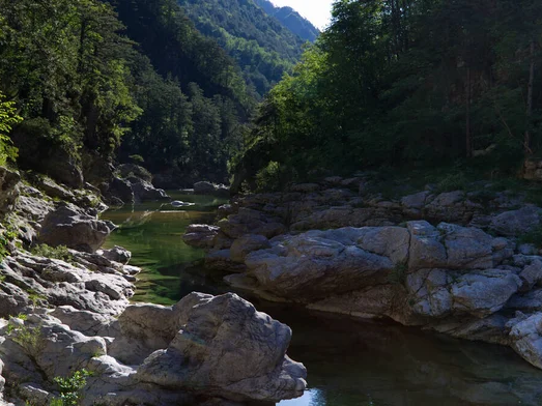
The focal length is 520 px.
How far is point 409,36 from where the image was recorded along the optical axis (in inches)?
1531

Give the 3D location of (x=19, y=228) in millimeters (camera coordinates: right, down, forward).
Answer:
(-9539, 962, 19448)

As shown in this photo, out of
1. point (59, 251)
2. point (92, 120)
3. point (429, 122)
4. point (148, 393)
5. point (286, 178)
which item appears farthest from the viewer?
point (92, 120)

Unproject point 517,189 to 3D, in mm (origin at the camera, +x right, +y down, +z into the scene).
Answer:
(11045, -627, 23697)

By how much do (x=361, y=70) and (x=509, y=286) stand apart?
85.2ft

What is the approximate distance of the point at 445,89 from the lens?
108 feet

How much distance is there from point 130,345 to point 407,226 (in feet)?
38.7

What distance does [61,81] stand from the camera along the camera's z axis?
126 feet

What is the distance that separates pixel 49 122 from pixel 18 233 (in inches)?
685

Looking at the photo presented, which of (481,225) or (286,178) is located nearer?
(481,225)

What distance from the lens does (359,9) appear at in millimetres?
39694

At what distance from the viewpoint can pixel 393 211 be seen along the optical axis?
25.1m

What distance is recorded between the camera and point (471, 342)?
16008 millimetres

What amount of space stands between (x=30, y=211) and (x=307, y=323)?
44.7ft

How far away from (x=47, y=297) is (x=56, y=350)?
535 cm

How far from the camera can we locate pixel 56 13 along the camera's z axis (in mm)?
36947

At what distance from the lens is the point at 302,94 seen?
44040 millimetres

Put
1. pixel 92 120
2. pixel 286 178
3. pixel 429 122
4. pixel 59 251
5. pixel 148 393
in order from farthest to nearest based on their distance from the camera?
pixel 92 120 → pixel 286 178 → pixel 429 122 → pixel 59 251 → pixel 148 393

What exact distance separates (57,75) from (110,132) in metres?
16.6

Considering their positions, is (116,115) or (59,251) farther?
(116,115)

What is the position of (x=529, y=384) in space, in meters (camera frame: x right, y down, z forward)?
(6.09, 4.30, 12.50)

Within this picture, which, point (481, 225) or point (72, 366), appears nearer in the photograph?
point (72, 366)

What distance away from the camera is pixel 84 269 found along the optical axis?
1943 centimetres
